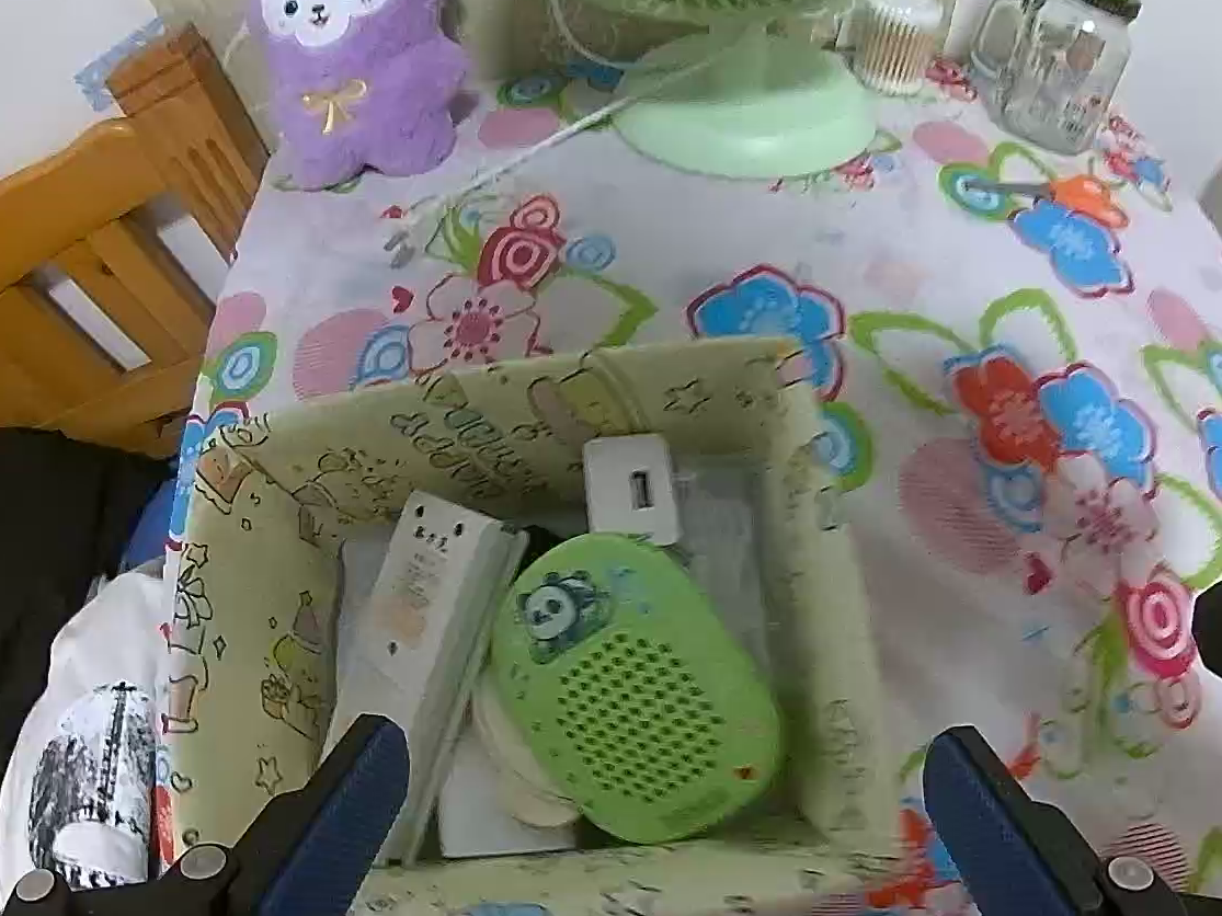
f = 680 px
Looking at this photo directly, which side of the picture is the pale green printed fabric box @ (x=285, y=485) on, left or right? left
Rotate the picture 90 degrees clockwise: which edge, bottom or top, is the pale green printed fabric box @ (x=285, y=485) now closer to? top
